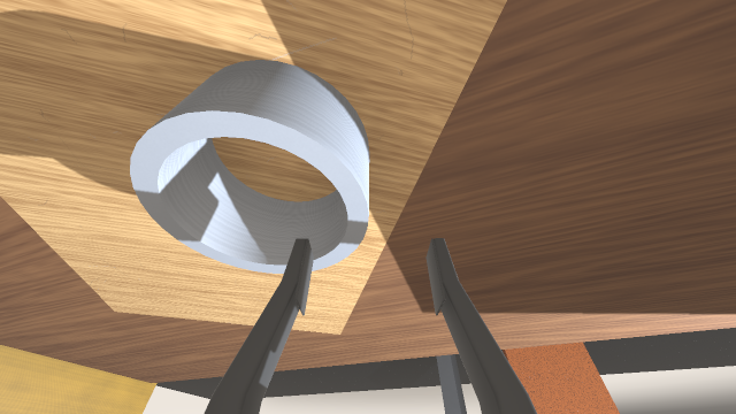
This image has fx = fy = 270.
In the pointing direction, the distance still to close between the jaws and the surface at (45,306) is 0.049 metres.
The roll of tape at (234,207) sits 0.084 metres from the gripper's fingertips.
The surface at (358,139) lies ahead of the gripper tips, along the gripper axis, by 0.033 metres.
The forward offset of the surface at (129,335) from the gripper's fingertips along the gripper's pointing direction is 0.046 metres.
In this image, the surface at (129,335) sits on the gripper's left.
